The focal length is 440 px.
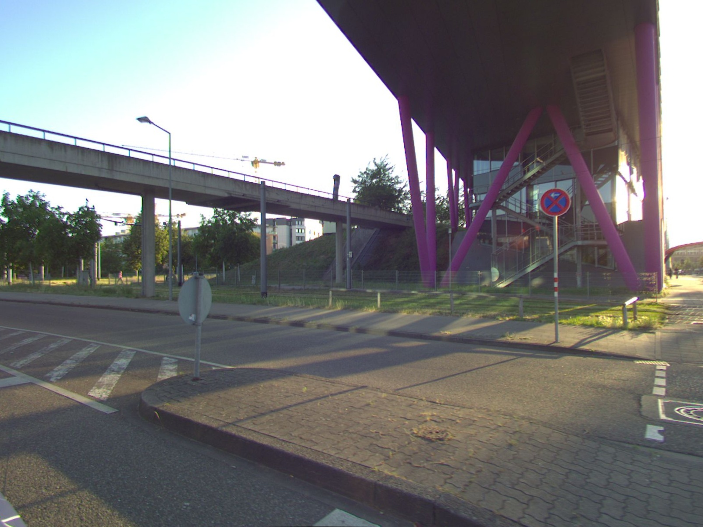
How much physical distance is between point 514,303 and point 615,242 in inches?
466

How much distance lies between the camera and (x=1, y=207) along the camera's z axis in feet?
107

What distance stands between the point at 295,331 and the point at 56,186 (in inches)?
711

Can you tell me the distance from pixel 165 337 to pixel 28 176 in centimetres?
1518

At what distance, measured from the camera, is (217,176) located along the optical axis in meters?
26.3

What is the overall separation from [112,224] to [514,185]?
32061 mm

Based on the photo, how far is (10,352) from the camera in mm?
7699

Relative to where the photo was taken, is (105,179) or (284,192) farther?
(284,192)

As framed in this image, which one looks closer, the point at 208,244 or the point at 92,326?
the point at 92,326

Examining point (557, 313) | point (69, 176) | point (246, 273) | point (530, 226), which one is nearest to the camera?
point (557, 313)

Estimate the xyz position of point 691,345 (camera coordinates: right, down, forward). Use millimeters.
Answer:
(7029, 1652, 9583)

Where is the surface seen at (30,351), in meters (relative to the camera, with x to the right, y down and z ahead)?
(-5.90, 1.59, 7.71)

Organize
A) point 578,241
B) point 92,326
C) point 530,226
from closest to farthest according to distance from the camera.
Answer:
point 92,326 < point 578,241 < point 530,226

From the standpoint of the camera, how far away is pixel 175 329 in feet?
38.4

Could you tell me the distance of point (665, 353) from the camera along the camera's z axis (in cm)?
876

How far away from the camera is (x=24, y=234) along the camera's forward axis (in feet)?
110

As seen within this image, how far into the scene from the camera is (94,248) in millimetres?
31517

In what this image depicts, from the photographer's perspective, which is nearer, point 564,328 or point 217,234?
point 564,328

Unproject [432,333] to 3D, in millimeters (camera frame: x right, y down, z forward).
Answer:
(1910, 1621, 10605)

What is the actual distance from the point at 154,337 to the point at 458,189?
132 feet

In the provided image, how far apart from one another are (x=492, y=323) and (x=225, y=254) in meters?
33.6

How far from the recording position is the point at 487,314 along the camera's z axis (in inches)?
571

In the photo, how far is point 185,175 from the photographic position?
24355mm
